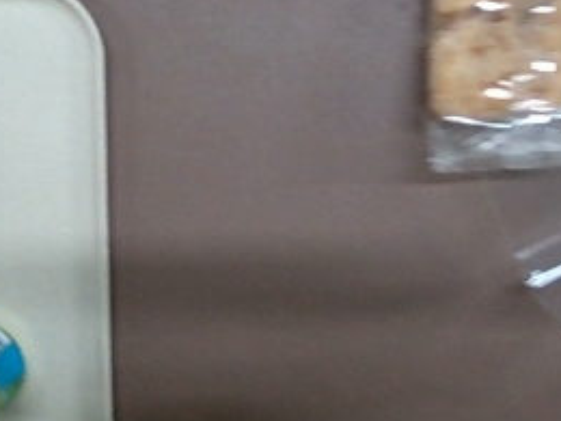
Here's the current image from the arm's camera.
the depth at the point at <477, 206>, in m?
It's roughly 0.41m from the lens.

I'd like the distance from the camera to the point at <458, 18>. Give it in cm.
Around 37cm.

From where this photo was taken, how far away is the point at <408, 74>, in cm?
41cm or so.

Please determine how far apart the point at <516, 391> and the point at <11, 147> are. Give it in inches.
They're about 11in apart.

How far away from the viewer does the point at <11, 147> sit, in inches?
I'd say 16in.

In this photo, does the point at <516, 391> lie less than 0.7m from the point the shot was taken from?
yes

